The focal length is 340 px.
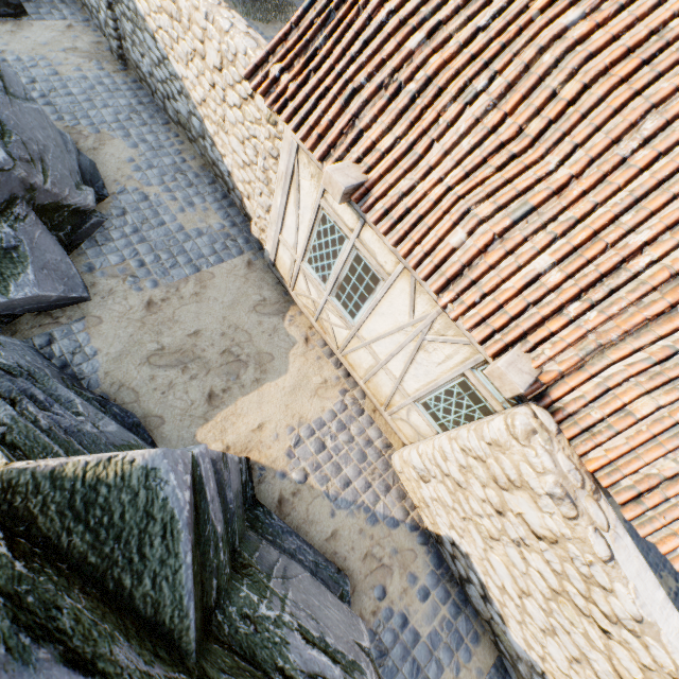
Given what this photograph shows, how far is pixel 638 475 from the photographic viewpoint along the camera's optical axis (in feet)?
11.0

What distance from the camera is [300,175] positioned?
4.88 m

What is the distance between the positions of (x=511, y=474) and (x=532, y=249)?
2421 millimetres

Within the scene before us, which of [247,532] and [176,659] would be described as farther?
[247,532]

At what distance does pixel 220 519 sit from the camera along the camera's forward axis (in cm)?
318

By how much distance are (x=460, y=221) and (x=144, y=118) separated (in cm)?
800

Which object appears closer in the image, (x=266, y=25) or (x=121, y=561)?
(x=121, y=561)

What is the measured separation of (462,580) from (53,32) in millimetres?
14460

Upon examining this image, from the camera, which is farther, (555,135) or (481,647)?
(481,647)

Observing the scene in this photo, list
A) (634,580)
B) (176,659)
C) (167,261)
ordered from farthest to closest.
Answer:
(167,261), (634,580), (176,659)

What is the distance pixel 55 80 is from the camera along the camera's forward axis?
24.7ft

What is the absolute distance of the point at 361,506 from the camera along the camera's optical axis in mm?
5492

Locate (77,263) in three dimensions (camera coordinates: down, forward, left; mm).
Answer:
(-1311, 5867, 4520)

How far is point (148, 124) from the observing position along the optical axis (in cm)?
774

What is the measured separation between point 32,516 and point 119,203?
20.1 ft

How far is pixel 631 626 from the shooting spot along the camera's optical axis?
10.1 ft

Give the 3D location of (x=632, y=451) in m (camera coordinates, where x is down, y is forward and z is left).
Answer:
(1.11, 3.37, -2.91)

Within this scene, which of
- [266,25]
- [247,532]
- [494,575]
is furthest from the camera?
[266,25]

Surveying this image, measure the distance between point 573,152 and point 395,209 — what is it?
185cm

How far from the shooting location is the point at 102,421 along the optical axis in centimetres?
425

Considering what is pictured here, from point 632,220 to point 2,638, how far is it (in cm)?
549

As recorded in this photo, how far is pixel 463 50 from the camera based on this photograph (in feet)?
12.5

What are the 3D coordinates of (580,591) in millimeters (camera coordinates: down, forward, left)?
(2550, 3436, -2442)
